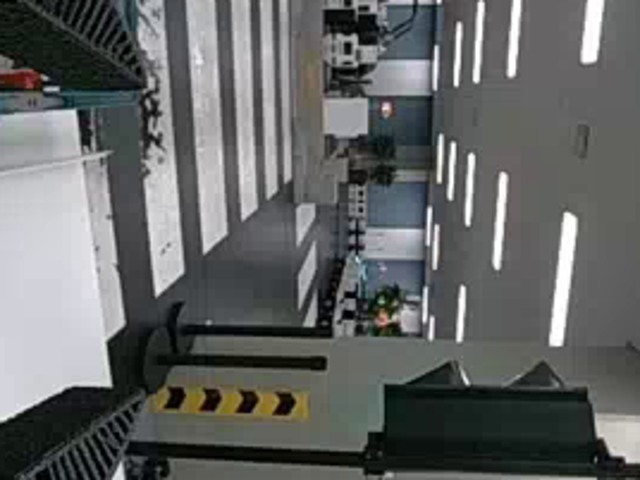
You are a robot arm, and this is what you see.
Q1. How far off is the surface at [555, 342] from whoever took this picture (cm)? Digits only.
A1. 433.9

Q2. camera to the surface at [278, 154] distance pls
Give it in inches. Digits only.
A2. 225.4

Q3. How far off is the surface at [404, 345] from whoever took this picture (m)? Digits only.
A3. 3.152

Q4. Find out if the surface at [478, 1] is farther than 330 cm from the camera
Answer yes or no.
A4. yes

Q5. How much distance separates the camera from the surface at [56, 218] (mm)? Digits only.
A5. 642

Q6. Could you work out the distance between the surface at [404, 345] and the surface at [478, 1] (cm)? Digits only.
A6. 715.1

